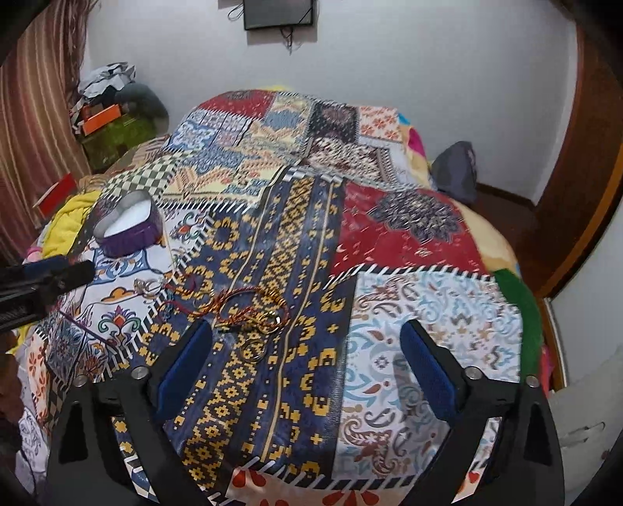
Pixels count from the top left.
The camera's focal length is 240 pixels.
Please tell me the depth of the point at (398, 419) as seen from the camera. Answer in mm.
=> Approximately 108 mm
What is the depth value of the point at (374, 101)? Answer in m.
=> Approximately 1.183 m
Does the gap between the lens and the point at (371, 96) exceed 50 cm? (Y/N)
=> Y
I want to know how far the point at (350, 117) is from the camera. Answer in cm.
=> Approximately 62.6 cm
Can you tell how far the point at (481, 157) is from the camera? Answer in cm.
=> Approximately 124.1 cm
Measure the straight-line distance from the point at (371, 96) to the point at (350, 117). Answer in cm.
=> Approximately 80.6 cm
